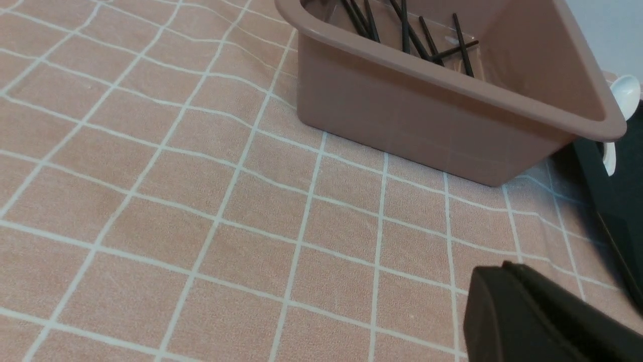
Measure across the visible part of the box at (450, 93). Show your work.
True size ≈ 20.5 cm
Edges: (297, 93), (613, 93)
Size in the image = 613 - 297 = 316 px
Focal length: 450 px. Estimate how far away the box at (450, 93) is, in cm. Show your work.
Depth = focal length * true size / size in the image = 450 * 20.5 / 316 = 29.2 cm
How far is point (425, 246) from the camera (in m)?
0.281
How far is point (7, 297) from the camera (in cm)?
19.3
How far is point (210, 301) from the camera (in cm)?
21.8
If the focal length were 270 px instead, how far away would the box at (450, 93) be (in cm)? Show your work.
Depth = focal length * true size / size in the image = 270 * 20.5 / 316 = 17.5 cm
